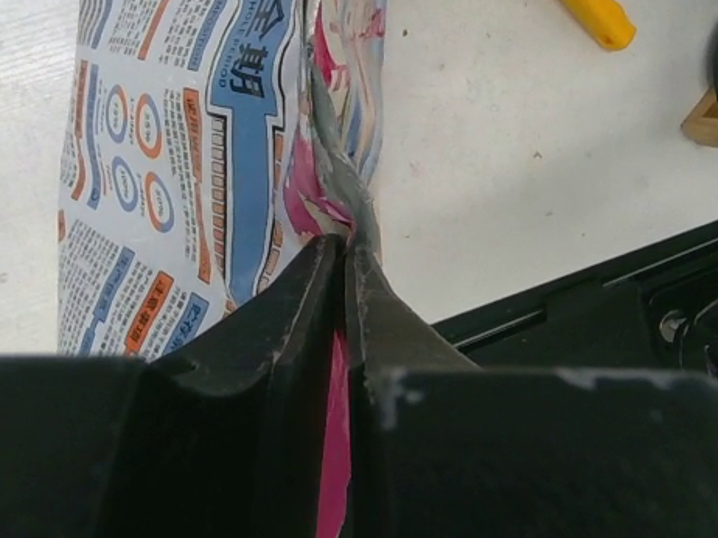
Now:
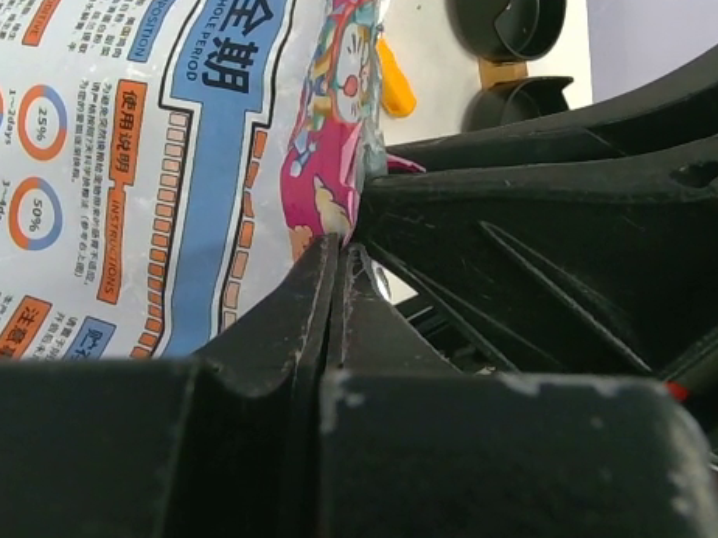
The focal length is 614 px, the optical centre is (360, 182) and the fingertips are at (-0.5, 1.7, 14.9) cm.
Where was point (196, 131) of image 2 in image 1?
[231, 135]
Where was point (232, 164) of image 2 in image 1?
[262, 166]
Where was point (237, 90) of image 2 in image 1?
[255, 95]
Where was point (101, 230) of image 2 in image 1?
[196, 219]
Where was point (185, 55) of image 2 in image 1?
[221, 63]
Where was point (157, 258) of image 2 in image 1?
[218, 251]
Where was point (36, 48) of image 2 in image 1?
[143, 62]
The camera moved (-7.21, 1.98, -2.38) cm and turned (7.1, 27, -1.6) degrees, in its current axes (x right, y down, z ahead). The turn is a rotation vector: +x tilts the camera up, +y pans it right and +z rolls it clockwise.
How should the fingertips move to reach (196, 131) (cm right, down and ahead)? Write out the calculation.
In image 1: (231, 135)
Lens distortion: small
Without the rotation = (231, 135) rotated by (-7.1, -27, 1.6) degrees = (-133, 201)
Disparity in x = -133 − 196 = -329 px
Pixels from centre = -133 − 360 = -493 px
Depth = (focal length × move right − pixels from centre × move ahead) ÷ disparity = (614 × (-7.21) − (-493) × (-2.38)) ÷ (-329) = (-4426.94 − 1173.34) ÷ (-329) = -5600.28 ÷ (-329) = 17.0 cm
Right of the camera = (x − centre x) × depth ÷ focal length = (196 − 360) × 17.0 ÷ 614 = -4.5 cm
Down from the camera = (y − centre y) × depth ÷ focal length = (131 − 182) × 17.0 ÷ 614 = -1.4 cm
Offset = (right, down, depth) − fingertips = (-4.5, -1.4, 17.0) − (-0.5, 1.7, 14.9) = (-4.0, -3.1, 2.1) cm
Between the fingers? no
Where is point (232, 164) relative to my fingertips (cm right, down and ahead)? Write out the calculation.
In image 1: (262, 166)
Lens distortion: small
Without the rotation = (262, 166) rotated by (-7.1, -27, 1.6) degrees = (-90, 241)
Disparity in x = -90 − 232 = -322 px
Pixels from centre = -90 − 360 = -450 px
Depth = (focal length × move right − pixels from centre × move ahead) ÷ disparity = (614 × (-7.21) − (-450) × (-2.38)) ÷ (-322) = (-4426.94 − 1071) ÷ (-322) = -5497.94 ÷ (-322) = 17.1 cm
Right of the camera = (x − centre x) × depth ÷ focal length = (232 − 360) × 17.1 ÷ 614 = -3.6 cm
Down from the camera = (y − centre y) × depth ÷ focal length = (164 − 182) × 17.1 ÷ 614 = -0.5 cm
Offset = (right, down, depth) − fingertips = (-3.6, -0.5, 17.1) − (-0.5, 1.7, 14.9) = (-3.1, -2.2, 2.2) cm
Between the fingers? no
